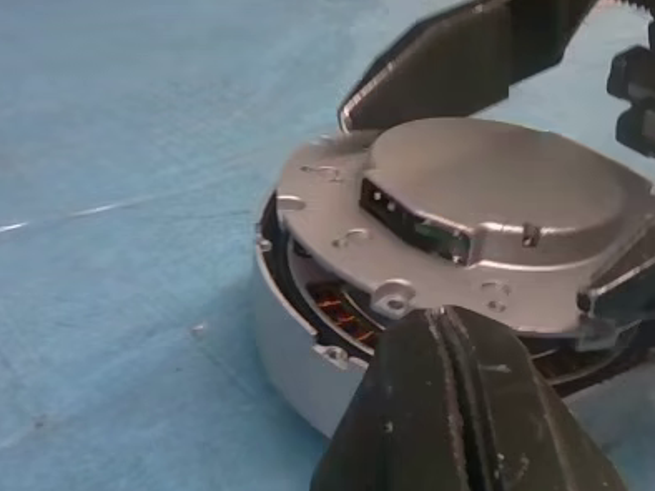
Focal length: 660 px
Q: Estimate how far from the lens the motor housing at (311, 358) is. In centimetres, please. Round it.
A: 12 centimetres
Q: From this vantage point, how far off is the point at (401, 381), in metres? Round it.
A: 0.07 metres
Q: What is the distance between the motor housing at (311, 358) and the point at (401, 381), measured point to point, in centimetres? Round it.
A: 5 centimetres
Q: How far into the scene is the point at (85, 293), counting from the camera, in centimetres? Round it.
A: 17 centimetres
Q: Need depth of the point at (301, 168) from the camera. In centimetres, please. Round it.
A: 14 centimetres
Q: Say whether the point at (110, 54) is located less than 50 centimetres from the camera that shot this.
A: yes
